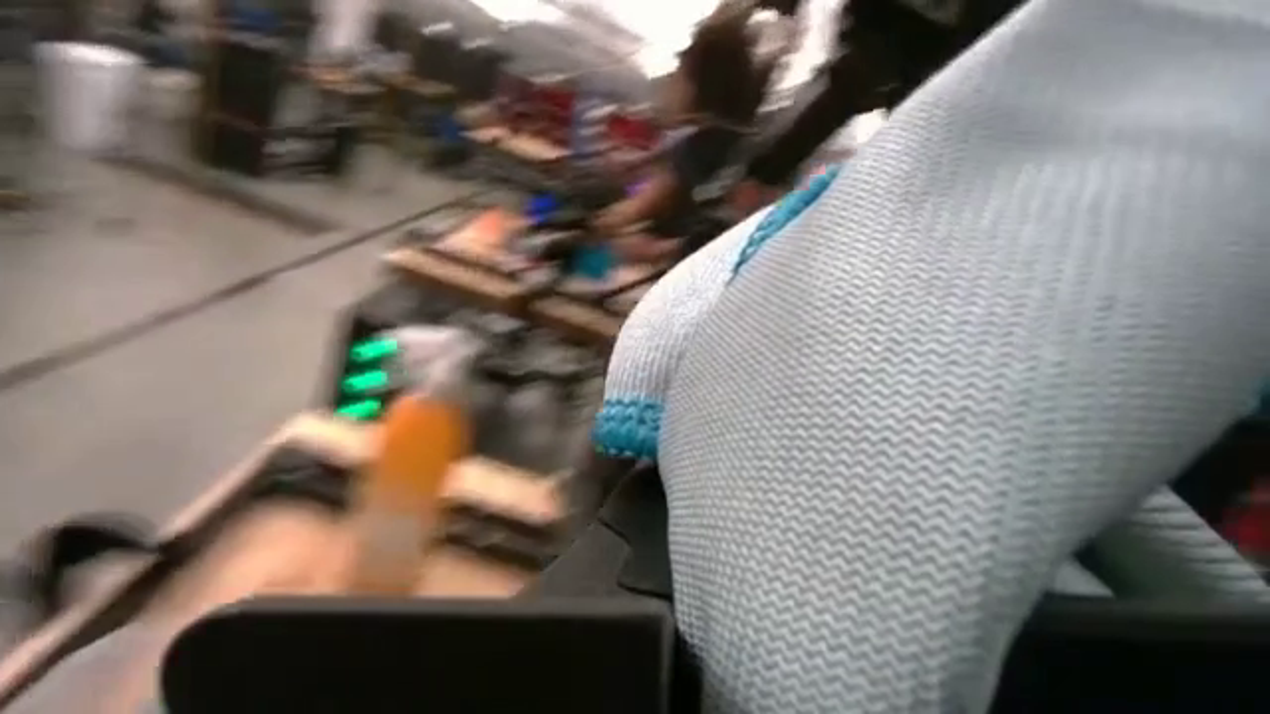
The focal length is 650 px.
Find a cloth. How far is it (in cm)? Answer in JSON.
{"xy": [935, 397], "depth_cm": 5.8}
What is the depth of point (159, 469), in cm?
186.5
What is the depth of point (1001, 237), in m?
0.063
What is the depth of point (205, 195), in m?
4.285
